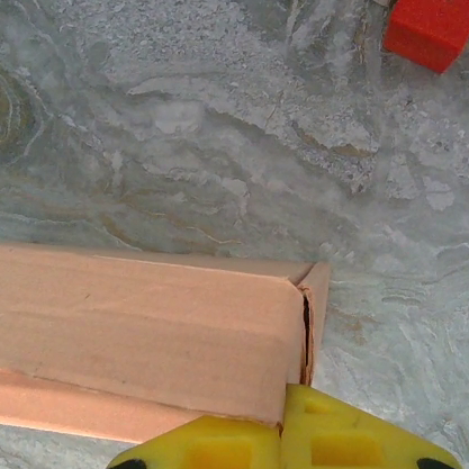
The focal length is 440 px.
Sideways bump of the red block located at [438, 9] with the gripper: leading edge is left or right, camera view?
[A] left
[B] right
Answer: B
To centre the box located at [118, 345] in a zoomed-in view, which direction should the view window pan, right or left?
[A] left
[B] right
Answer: A
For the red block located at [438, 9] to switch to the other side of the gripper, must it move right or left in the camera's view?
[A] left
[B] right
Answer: A
